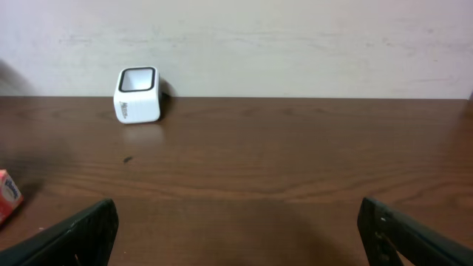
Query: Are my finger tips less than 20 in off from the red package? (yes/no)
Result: Yes.
